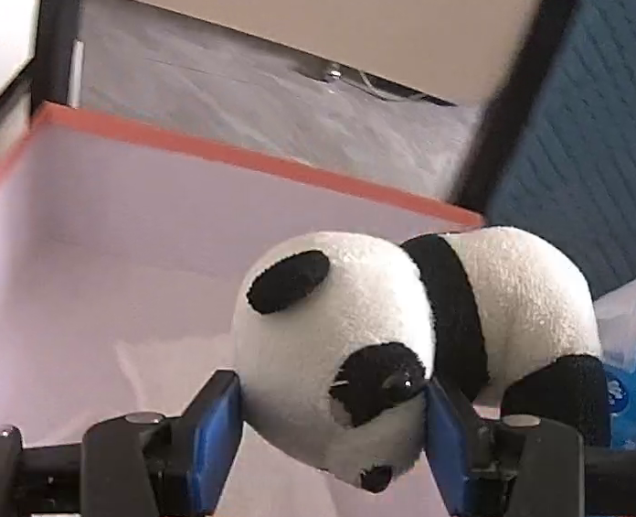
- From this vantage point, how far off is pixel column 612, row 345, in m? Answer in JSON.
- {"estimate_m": 0.226}
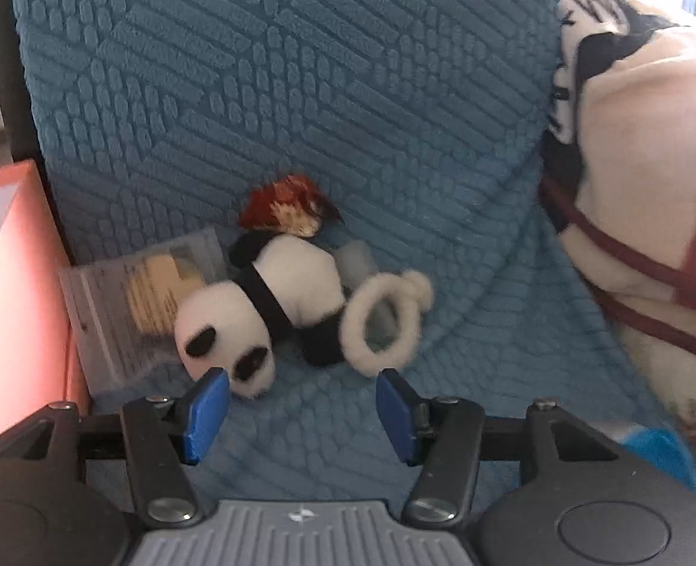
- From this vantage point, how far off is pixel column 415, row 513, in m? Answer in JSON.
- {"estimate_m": 0.062}
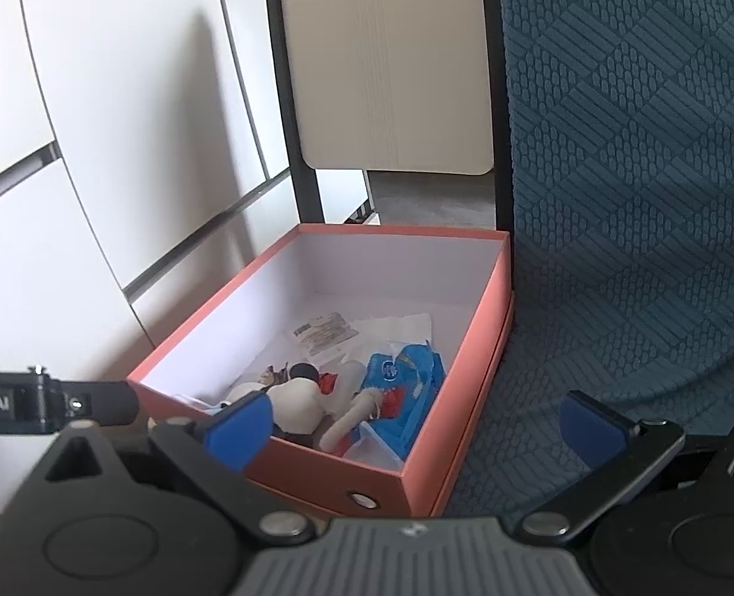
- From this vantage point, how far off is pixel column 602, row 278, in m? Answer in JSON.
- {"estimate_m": 0.472}
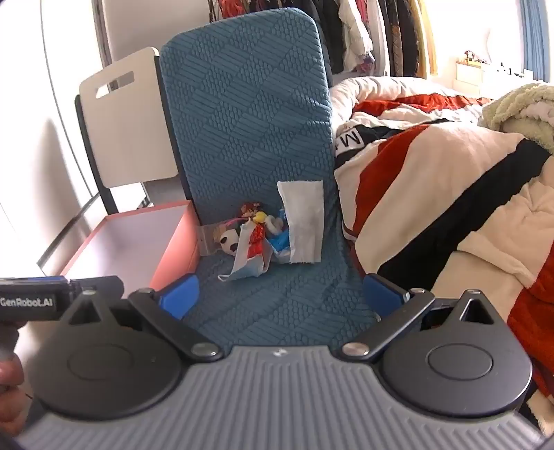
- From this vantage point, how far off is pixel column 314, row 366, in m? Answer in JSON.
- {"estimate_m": 0.051}
